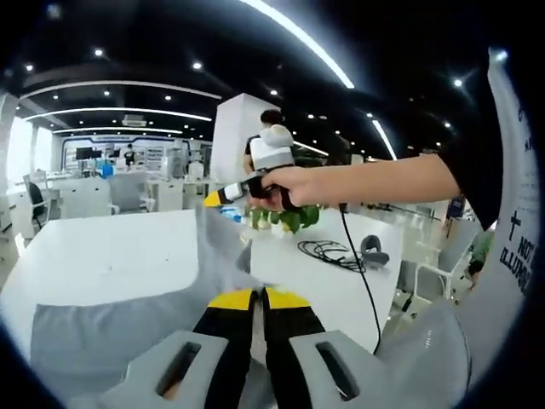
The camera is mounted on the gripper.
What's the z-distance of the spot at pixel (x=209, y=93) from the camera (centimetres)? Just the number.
346.9
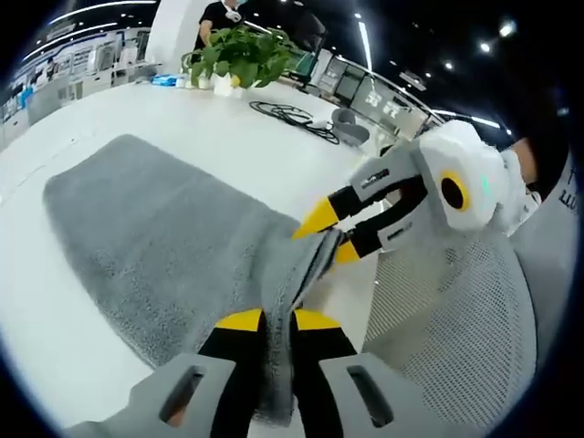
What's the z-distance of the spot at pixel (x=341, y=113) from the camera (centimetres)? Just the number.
60.3
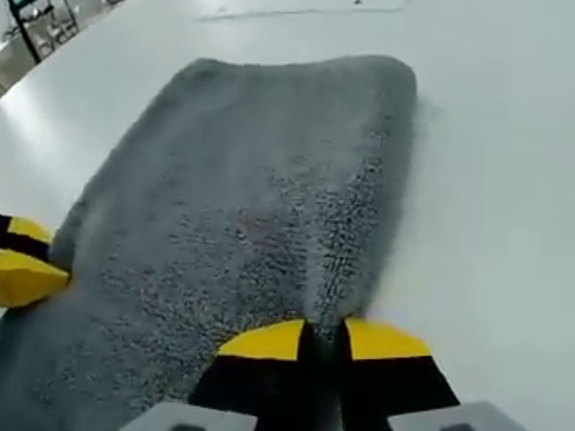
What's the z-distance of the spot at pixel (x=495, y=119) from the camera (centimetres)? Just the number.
18.3
